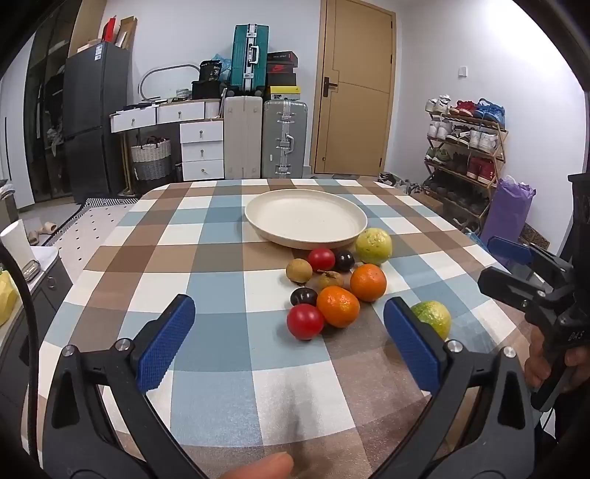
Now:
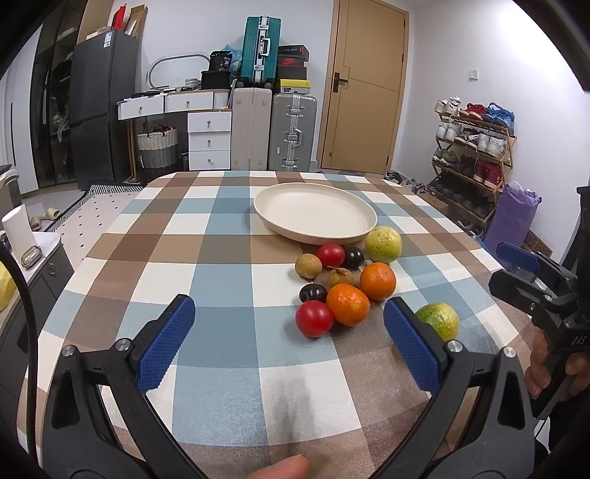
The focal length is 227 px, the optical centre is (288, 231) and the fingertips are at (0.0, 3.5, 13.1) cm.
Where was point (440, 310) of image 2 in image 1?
[431, 308]
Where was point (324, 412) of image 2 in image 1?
[318, 413]
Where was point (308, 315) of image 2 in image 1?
[299, 318]
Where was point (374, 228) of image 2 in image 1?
[364, 231]
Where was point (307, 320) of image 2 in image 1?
[298, 323]
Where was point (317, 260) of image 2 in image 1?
[307, 264]
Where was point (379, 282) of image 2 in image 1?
[370, 283]
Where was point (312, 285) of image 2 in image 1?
[303, 288]
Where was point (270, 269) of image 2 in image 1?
[262, 275]
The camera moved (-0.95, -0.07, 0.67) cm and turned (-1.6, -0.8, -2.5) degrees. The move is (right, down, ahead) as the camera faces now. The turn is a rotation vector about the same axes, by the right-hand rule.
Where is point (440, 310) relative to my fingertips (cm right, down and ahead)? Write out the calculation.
Same point in image 1: (431, 308)
Lens distortion: too large to triangulate
Depth ≈ 18.1 cm
Right of the camera ≈ 15.3 cm
Down from the camera ≈ 8.0 cm
From the fingertips = (right, down, depth) − fingertips = (15.3, 8.0, 18.1) − (0.0, 3.5, 13.1) = (15.3, 4.5, 5.0) cm
Would closing now pinch that exact spot? no
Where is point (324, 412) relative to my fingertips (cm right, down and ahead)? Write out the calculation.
Same point in image 1: (318, 413)
Lens distortion: too large to triangulate
Depth ≈ 14.2 cm
Right of the camera ≈ 2.9 cm
Down from the camera ≈ 15.1 cm
From the fingertips = (right, down, depth) − fingertips = (2.9, 15.1, 14.2) − (0.0, 3.5, 13.1) = (2.9, 11.6, 1.1) cm
Would closing now pinch that exact spot? no
